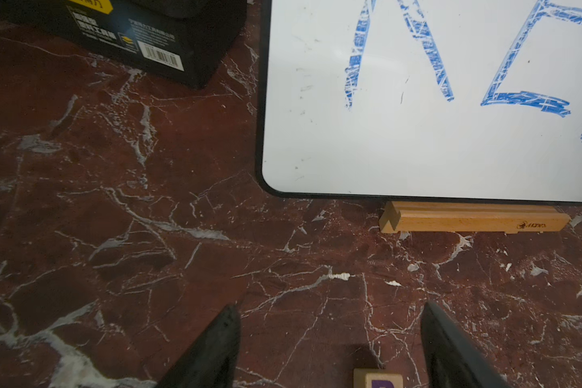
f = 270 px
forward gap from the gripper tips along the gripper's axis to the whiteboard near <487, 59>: 13.4 centimetres
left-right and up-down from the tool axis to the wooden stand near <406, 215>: Right 6.5 centimetres / down 5.5 centimetres
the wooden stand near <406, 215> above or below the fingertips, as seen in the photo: Above
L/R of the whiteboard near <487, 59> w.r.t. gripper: Right
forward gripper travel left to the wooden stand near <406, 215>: 12.3 centimetres
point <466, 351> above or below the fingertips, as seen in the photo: Below
